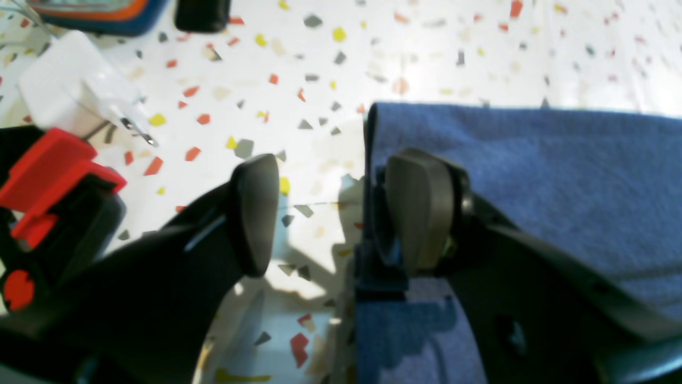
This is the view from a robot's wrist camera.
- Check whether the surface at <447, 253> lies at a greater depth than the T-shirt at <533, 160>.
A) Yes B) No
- B
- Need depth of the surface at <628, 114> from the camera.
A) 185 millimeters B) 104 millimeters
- A
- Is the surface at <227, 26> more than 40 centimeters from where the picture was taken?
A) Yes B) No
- B
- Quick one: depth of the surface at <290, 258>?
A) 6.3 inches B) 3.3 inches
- A
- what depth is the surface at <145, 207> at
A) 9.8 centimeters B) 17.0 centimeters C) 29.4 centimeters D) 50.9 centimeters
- B
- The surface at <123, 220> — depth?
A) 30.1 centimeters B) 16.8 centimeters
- B
